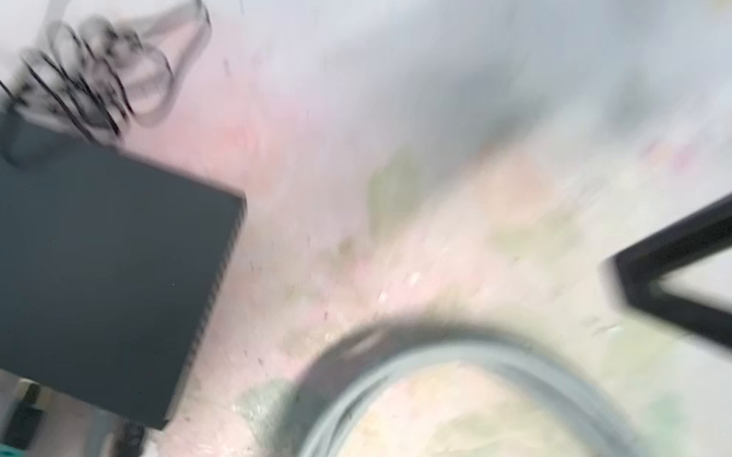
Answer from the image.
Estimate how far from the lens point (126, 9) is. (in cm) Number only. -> 26.5
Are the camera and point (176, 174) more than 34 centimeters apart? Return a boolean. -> False
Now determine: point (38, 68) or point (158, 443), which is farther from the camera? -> point (38, 68)
